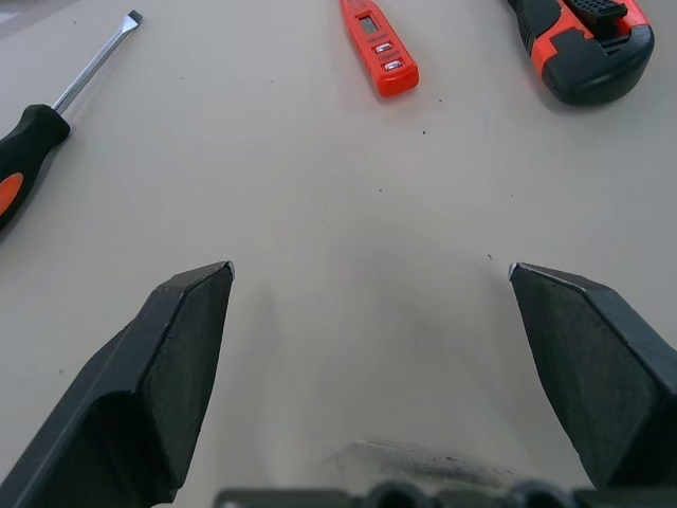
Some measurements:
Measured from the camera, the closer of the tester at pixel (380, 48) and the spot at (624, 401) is the spot at (624, 401).
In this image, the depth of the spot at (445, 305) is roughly 11 centimeters.
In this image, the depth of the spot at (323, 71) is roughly 17 centimeters.
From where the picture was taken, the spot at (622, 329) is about 7 centimeters away.
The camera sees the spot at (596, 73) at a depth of 13 centimeters.
